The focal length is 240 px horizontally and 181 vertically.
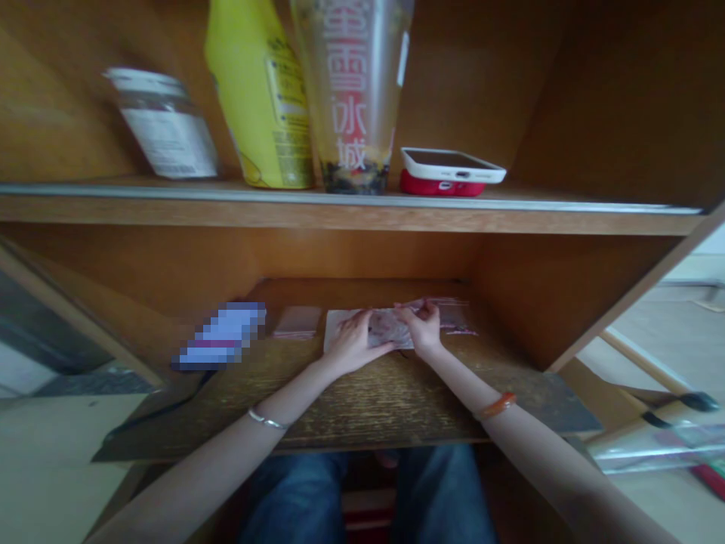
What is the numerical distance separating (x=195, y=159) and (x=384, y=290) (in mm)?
449

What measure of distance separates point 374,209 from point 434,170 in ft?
0.20

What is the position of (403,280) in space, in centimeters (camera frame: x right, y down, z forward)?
(11.1, 3.2, 62.1)

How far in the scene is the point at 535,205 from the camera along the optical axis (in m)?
0.18

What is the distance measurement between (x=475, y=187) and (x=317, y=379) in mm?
370

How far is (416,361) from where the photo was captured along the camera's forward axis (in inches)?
15.27

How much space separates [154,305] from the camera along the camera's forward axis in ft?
1.15

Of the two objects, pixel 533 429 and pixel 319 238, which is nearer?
pixel 533 429

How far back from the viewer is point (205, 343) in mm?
402

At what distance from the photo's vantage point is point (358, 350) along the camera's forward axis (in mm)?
369

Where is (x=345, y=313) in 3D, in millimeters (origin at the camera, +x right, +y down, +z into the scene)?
(-32, 118, 515)

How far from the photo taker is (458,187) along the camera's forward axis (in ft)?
0.75

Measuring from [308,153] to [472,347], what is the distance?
45.8cm

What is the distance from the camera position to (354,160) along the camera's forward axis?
0.623 feet

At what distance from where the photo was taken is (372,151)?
0.625 feet

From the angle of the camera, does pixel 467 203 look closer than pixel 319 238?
Yes

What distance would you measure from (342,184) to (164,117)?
18.0 cm

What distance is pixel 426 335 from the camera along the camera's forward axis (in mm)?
363

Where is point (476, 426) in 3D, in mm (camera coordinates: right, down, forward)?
(147, 263, 292)

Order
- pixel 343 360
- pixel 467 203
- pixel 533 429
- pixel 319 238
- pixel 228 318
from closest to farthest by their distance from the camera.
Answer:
pixel 467 203
pixel 533 429
pixel 343 360
pixel 228 318
pixel 319 238

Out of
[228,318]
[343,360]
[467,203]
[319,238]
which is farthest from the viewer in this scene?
[319,238]

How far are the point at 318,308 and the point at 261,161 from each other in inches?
15.31
